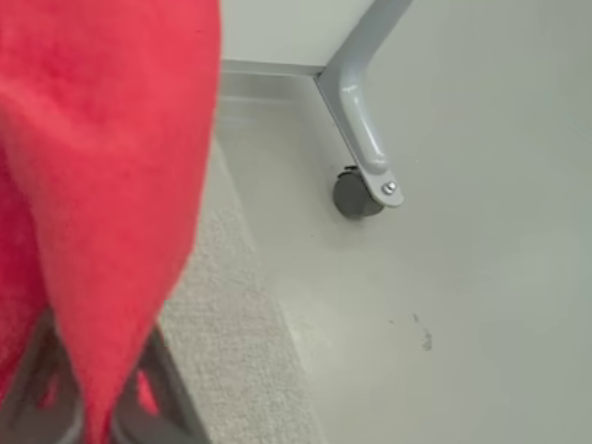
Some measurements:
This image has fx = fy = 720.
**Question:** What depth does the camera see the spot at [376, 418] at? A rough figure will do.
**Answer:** 0.77 meters

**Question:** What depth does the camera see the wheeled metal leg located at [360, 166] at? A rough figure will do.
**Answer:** 0.94 meters

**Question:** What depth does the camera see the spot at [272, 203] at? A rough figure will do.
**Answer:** 0.88 meters

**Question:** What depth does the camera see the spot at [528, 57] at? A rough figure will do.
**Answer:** 1.33 meters

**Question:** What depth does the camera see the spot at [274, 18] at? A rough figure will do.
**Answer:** 0.83 meters

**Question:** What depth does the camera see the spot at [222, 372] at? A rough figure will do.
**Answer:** 0.25 meters

